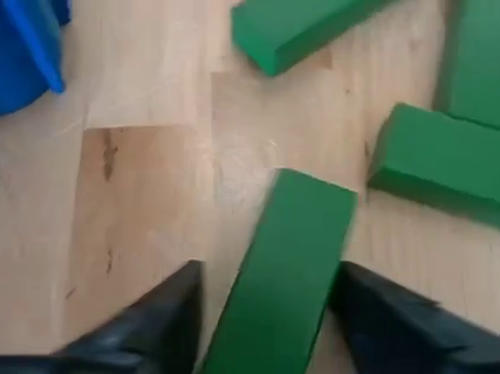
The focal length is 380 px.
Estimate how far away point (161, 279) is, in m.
0.095
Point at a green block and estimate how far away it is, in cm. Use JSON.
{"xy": [272, 317], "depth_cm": 8.6}
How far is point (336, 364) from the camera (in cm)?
9.1
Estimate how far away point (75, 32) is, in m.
0.122
